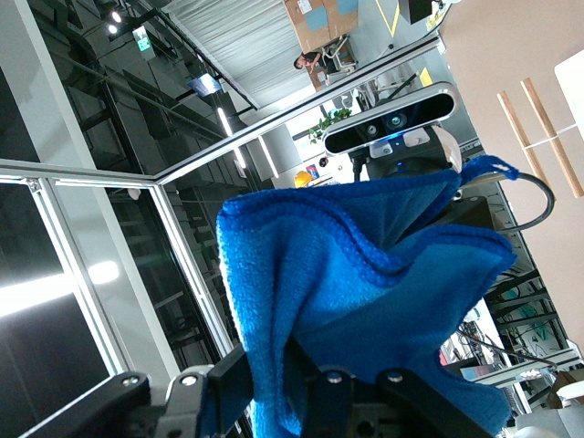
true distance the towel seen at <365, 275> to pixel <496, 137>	111 cm.
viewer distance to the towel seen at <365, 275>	11 cm.
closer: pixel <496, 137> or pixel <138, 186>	Pixel <496, 137>.
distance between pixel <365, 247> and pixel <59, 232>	94 cm.
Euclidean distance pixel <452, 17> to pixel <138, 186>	116 cm.
